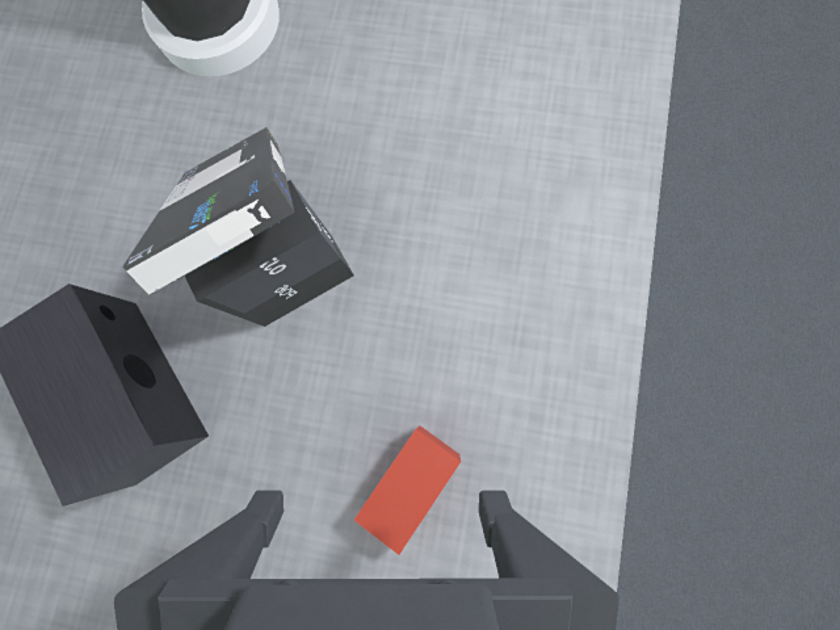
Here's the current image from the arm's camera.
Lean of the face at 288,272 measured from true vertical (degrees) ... 0°
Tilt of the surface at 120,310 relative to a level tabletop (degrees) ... 89°
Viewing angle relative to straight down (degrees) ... 11°
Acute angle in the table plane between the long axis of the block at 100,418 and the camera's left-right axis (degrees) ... 56°
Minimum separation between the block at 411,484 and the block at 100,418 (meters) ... 0.104m
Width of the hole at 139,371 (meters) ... 0.023m
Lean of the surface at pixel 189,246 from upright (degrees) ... 46°
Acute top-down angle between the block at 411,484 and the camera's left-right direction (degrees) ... 55°
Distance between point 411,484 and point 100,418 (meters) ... 0.160m
